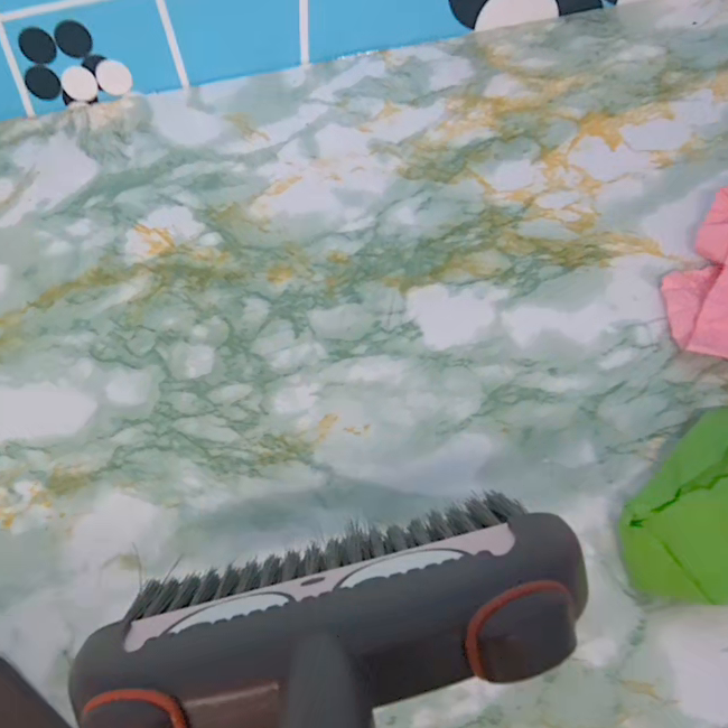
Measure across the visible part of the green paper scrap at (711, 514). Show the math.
Actual span: about 7.9 cm
Opposite edges: (697, 419), (724, 603)
Span in pixels = sqrt((724 - 697)^2 + (603 - 419)^2) = 186 px
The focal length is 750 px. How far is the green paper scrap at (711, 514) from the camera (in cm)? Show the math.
Distance = focal length * actual span / span in pixels = 750 * 7.9 / 186 = 31.9 cm
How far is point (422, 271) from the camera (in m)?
0.420
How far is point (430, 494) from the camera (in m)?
0.358
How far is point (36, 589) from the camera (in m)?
0.368
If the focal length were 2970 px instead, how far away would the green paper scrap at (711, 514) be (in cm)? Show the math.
Distance = focal length * actual span / span in pixels = 2970 * 7.9 / 186 = 126.1 cm
